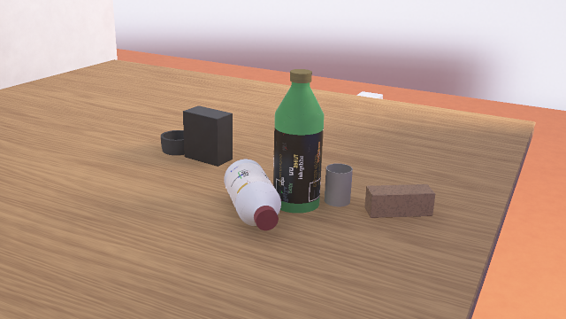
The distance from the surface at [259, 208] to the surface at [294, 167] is 94 millimetres.
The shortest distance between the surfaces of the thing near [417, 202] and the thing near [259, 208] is 130 millimetres.
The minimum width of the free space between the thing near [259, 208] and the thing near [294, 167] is 6 millimetres.
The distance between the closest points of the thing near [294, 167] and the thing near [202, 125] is 152 millimetres.
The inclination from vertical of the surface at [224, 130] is 0 degrees.
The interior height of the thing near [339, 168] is 44 millimetres.
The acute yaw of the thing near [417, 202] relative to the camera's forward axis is 82 degrees.
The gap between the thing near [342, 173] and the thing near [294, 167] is 8 millimetres.
